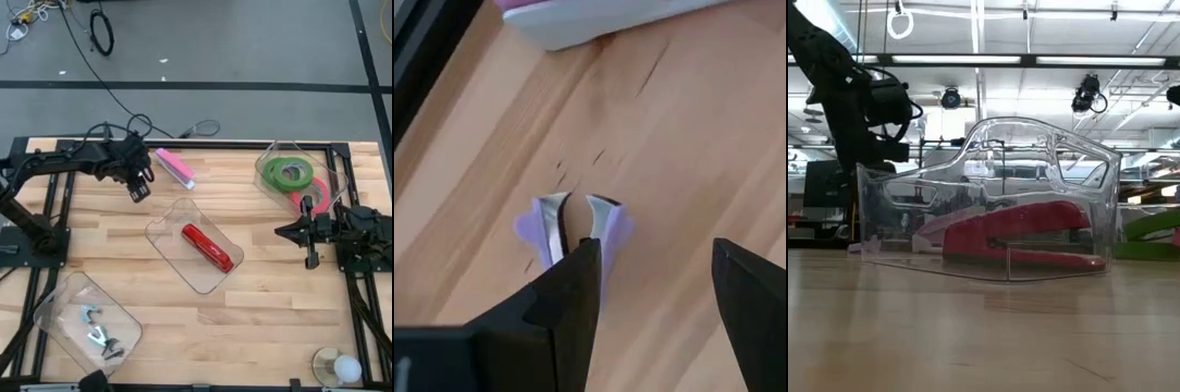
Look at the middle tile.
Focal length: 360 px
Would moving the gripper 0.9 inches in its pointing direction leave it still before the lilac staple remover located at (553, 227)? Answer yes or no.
yes

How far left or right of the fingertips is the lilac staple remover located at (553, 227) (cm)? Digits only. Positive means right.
-4.1

